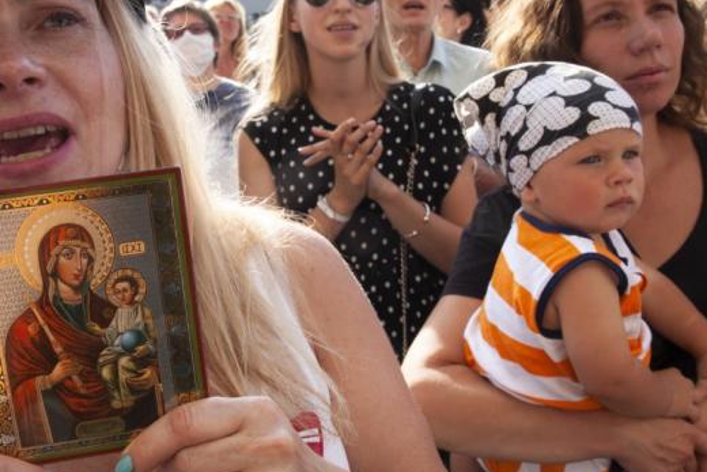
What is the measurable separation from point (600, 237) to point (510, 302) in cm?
26

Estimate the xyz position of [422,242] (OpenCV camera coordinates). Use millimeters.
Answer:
(256, 27, 3393)

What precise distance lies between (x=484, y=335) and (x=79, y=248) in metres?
1.27

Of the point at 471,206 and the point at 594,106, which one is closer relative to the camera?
the point at 594,106

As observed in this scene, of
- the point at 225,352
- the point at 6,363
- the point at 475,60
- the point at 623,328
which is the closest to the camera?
the point at 6,363

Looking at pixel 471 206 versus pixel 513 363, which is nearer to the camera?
pixel 513 363

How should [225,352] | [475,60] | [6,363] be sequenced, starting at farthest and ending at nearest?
1. [475,60]
2. [225,352]
3. [6,363]

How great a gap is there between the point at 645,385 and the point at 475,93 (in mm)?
826

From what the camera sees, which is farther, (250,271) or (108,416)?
(250,271)

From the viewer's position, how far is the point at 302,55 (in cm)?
387

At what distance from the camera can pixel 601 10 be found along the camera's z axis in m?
2.51

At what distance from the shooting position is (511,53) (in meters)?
2.68

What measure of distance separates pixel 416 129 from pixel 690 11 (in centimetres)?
117

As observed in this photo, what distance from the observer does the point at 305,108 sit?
3723 mm

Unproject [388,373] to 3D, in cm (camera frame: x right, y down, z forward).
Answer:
(6, 25, 162)

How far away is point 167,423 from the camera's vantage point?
1.14 metres

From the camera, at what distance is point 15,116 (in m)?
1.36

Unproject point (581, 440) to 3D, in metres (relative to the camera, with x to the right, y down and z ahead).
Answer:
(0.53, 0.48, 2.11)

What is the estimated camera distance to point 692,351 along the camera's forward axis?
2.24 meters

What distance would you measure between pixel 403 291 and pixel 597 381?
146 centimetres

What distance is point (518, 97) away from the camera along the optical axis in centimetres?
218

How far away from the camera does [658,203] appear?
2.39 meters

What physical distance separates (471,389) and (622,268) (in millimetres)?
459
